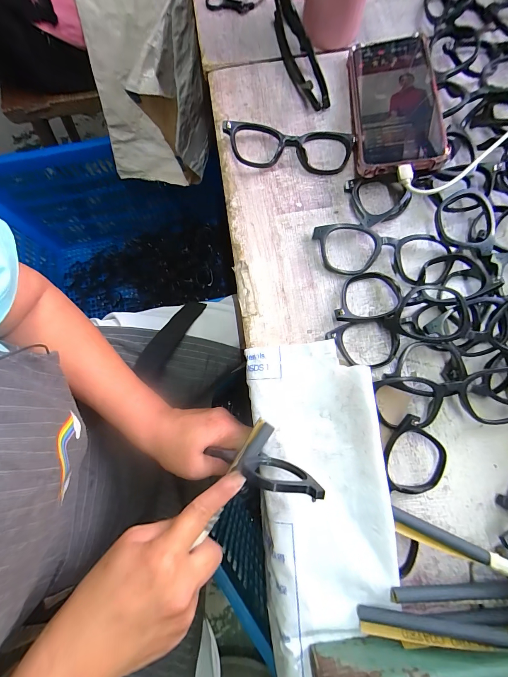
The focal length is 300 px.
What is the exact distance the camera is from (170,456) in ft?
0.892

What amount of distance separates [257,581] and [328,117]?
2.765 ft

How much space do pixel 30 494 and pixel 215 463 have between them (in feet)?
0.452

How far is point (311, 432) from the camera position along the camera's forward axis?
0.870ft

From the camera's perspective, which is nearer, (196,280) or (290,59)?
(290,59)

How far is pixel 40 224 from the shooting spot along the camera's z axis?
964mm

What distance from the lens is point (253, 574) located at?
666 mm

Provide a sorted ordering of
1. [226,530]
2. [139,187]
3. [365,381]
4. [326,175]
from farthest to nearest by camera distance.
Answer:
[139,187]
[226,530]
[326,175]
[365,381]

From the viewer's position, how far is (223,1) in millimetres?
352

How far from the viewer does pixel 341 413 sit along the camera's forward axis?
0.261 metres

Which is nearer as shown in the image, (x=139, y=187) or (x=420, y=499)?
(x=420, y=499)

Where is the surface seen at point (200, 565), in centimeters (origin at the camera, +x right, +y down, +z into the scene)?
(-3.9, 16.4, 21.9)

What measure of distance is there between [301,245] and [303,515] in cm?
24.6

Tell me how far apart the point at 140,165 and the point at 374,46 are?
592mm

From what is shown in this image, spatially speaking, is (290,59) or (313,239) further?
(290,59)

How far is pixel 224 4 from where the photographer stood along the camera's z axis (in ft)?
1.158

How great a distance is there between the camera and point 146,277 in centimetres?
93.7

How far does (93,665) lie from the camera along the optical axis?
0.180 metres

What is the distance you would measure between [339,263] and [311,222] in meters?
0.051

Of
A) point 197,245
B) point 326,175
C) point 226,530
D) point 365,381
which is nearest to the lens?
point 365,381

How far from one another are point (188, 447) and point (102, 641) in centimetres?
12.6

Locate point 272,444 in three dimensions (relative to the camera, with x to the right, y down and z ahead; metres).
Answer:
(0.016, 0.094, 0.268)

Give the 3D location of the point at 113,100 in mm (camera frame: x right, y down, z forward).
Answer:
(-288, -489, 620)
